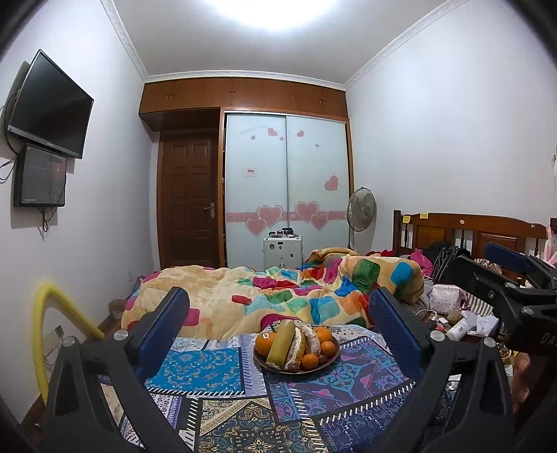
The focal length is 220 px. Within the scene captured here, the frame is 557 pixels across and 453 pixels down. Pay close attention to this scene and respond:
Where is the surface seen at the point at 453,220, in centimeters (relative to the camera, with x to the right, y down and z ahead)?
(118.8, -4.0, 113.3)

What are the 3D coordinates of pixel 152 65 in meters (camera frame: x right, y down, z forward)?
(-1.396, -1.777, 1.609)

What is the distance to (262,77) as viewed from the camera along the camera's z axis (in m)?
2.126

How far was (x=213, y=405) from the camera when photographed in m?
0.269

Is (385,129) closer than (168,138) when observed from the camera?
Yes

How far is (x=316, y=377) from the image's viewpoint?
0.350 meters

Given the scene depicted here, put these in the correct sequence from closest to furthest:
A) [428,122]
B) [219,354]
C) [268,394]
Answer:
1. [268,394]
2. [219,354]
3. [428,122]

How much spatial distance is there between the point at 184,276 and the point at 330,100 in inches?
100.16

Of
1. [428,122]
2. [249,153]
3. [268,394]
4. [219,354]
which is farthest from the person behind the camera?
[249,153]

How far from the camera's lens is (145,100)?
1869 millimetres

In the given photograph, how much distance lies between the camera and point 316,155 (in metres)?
2.376

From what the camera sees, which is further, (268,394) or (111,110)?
(111,110)

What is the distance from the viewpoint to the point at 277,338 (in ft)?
1.311

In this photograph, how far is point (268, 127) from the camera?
88.76 inches

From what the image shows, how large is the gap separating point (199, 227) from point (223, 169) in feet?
2.988

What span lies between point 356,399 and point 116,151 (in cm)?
229.1

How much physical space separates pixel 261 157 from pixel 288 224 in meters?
0.780

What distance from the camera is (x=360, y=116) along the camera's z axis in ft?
7.094

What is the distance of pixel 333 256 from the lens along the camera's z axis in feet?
3.848

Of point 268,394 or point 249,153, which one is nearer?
point 268,394

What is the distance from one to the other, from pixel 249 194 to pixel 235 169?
12.06 inches

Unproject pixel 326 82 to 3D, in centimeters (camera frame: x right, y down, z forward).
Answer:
(60.8, -181.6, 228.5)

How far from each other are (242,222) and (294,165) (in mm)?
838
